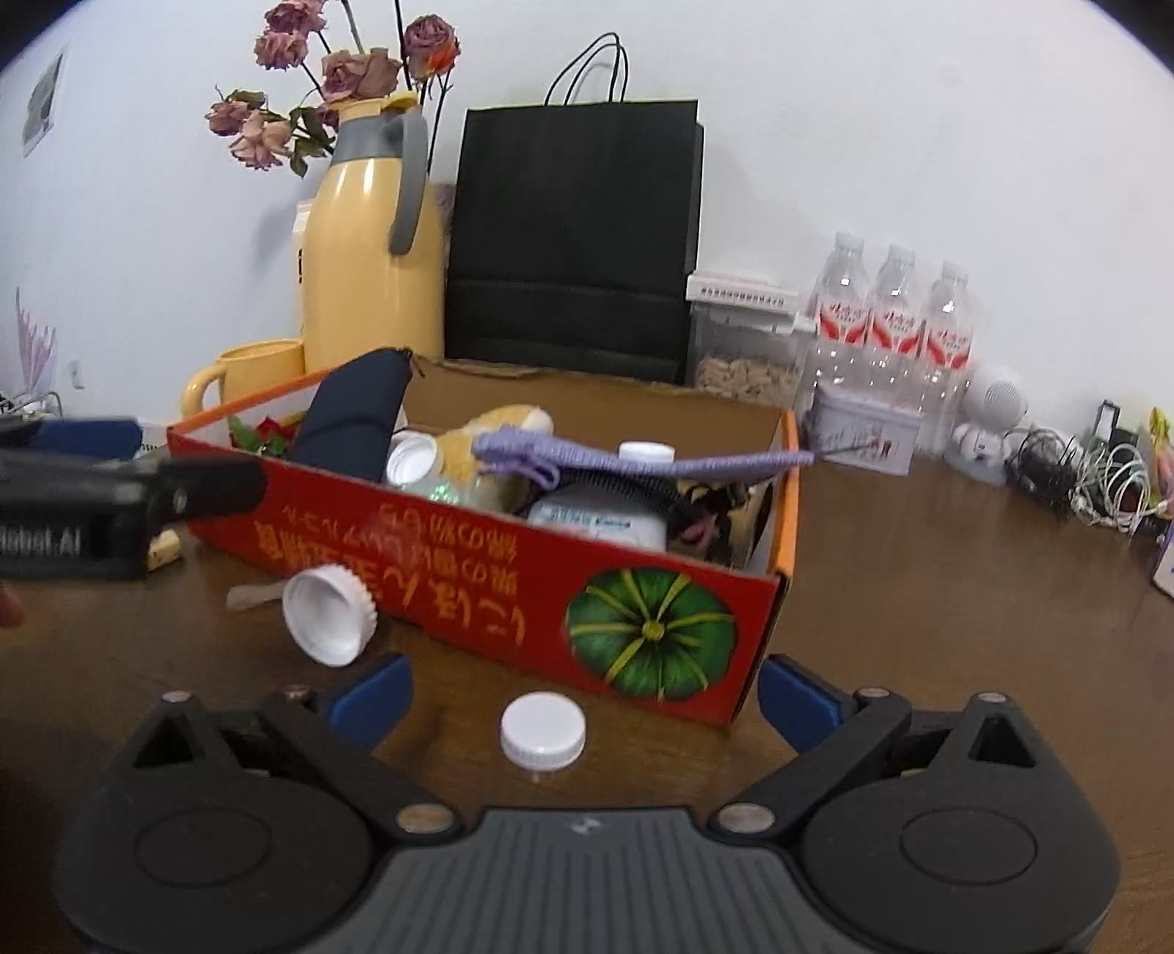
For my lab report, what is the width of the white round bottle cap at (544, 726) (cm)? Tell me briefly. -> Looks like 3 centimetres.
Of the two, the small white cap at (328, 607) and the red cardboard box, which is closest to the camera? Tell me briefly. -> The red cardboard box, I think.
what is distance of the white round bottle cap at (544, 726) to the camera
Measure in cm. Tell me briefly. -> Looks like 18 centimetres.
